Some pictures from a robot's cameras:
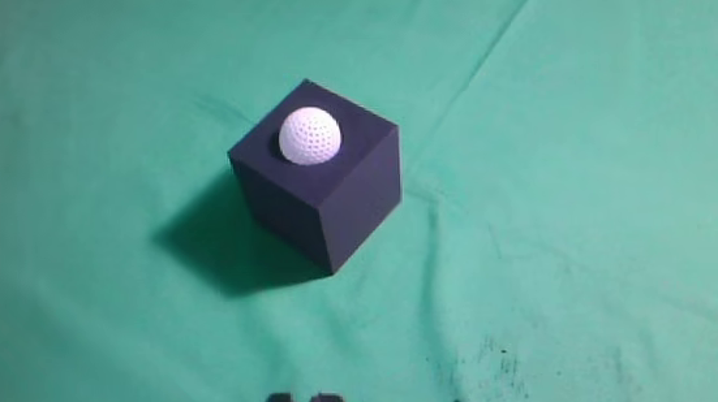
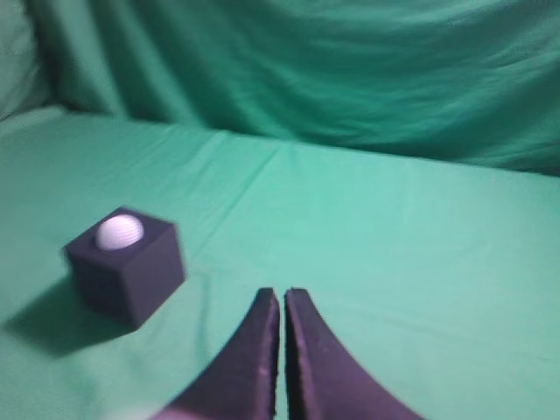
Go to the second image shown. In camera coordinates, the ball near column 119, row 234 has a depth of 431 mm.
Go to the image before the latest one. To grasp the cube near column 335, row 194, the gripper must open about 113 mm.
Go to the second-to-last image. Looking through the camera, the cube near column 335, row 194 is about 395 mm away.
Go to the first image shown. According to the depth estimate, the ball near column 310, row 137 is 403 mm from the camera.
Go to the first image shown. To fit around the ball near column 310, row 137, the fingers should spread 39 mm.
